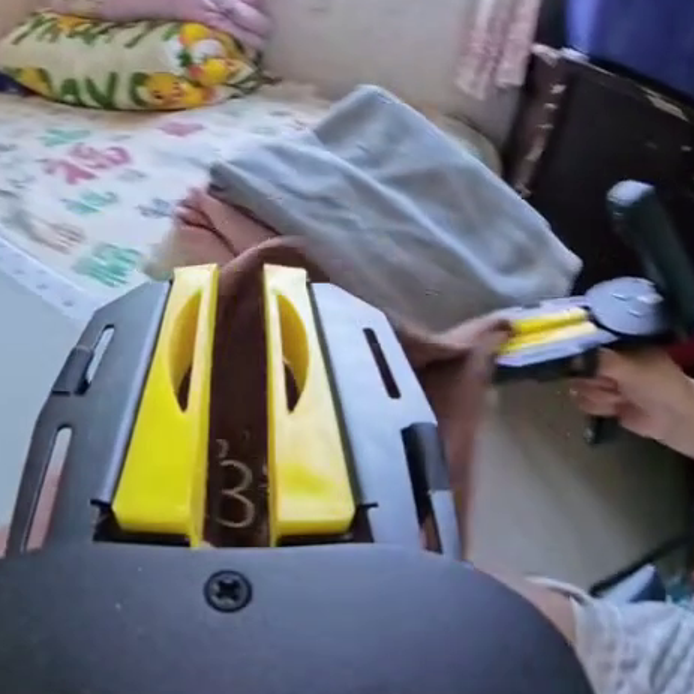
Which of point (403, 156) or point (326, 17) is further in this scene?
point (326, 17)

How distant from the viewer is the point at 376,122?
0.424 meters

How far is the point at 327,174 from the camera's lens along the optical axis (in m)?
0.362

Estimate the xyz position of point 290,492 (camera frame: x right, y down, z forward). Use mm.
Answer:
(-9, 25, 70)

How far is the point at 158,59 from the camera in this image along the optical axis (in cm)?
83.8

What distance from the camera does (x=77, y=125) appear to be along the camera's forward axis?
0.821 metres

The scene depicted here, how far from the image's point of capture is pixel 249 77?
1.140m

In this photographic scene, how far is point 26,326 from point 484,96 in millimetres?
1285

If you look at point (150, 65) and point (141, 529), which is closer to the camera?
point (141, 529)

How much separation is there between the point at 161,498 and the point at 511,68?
1.289m

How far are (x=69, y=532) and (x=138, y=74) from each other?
1195mm

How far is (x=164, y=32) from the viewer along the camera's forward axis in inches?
33.04

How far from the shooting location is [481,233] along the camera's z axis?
0.405m

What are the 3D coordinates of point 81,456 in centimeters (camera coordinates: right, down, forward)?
(-4.5, 2.2, 6.4)

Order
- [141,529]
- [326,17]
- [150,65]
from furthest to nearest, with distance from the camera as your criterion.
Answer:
[326,17]
[150,65]
[141,529]

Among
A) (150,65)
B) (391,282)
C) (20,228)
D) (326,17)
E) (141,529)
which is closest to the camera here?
(141,529)

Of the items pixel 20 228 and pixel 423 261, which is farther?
pixel 20 228

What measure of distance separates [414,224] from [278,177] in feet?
0.421

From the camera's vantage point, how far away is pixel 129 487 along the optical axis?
0.063m

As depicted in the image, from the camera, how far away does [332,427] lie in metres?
0.081

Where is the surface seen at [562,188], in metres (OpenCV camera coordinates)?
(0.479, -0.310, 0.817)

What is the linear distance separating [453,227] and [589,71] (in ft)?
1.910

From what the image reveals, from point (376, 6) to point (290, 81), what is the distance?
0.427m
